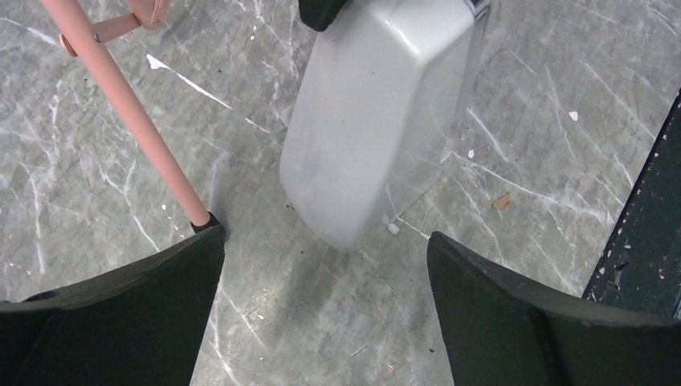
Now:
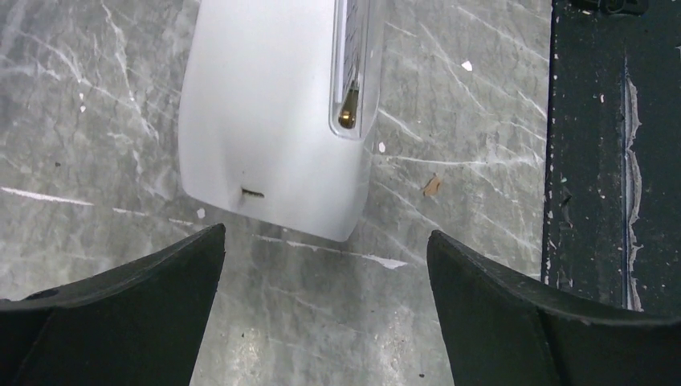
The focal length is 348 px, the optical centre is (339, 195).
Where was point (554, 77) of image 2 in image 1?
[655, 154]
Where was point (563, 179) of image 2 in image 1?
[627, 246]
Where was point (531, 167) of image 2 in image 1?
[599, 223]
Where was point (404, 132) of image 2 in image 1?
[495, 149]
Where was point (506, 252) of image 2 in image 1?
[547, 284]
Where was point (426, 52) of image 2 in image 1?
[540, 91]
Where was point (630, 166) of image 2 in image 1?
out of view
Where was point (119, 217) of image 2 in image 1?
[246, 125]
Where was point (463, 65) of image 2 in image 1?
[570, 114]
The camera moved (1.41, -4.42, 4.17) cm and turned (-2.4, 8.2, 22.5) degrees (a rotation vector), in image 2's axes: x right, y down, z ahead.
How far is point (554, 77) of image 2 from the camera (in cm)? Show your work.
Same point in image 1: (655, 154)
Lens distortion: small
Corrected for the turn = (655, 154) rotated by (2.4, -8.2, -22.5) degrees = (541, 46)
Shift in y = 46 - 77 = -31 px
Pixels from centre = 46 - 195 = -149 px
Depth = (focal length × move down - pixels from centre × move ahead) / shift = (348 × (-4.42) - (-149) × 4.17) / (-31) = (-1538.16 - (-621.33)) / (-31) = -916.83 / (-31) = 29.6 cm
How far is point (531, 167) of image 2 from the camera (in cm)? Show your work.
Same point in image 1: (599, 223)
Lens distortion: small
Corrected for the turn = (599, 223) rotated by (2.4, -8.2, -22.5) degrees = (519, 123)
Shift in y = 123 - 167 = -44 px
Pixels from centre = 123 - 195 = -72 px
Depth = (focal length × move down - pixels from centre × move ahead) / shift = (348 × (-4.42) - (-72) × 4.17) / (-44) = (-1538.16 - (-300.24)) / (-44) = -1237.92 / (-44) = 28.1 cm
